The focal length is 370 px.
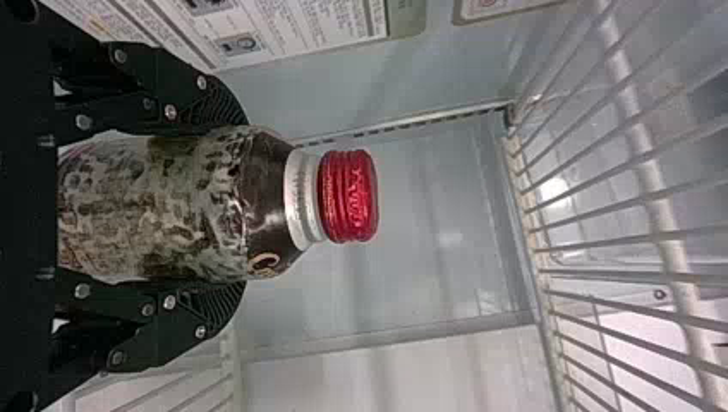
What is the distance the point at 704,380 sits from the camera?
5.79 inches

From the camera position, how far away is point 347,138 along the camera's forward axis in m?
0.346

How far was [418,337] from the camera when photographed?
338mm

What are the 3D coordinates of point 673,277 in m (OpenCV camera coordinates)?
(0.125, 0.030, 0.152)

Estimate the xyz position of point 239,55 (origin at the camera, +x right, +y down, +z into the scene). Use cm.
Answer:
(-7.2, -8.3, 20.6)

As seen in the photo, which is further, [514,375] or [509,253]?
[509,253]

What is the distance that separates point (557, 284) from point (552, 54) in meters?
0.177

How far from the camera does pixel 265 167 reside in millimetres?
134

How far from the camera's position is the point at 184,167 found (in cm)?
13.5

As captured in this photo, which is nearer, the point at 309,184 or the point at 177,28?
the point at 309,184

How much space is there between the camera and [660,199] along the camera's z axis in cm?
15.4

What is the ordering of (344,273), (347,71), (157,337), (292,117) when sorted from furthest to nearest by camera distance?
(344,273), (292,117), (347,71), (157,337)

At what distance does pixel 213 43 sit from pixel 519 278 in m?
0.299

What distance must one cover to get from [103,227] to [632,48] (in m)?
0.224

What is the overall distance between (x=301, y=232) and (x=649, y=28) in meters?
0.160

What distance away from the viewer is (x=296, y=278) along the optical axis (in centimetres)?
35.9

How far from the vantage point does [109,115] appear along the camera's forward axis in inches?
4.23
